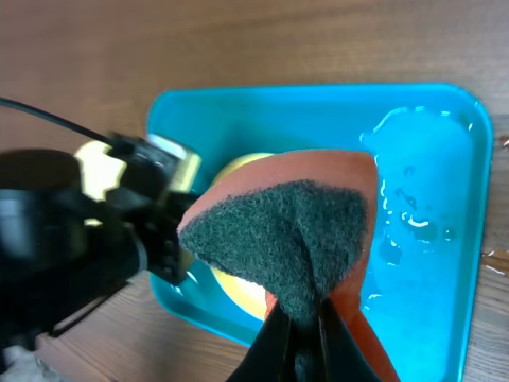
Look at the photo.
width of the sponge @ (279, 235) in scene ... 0.04 m
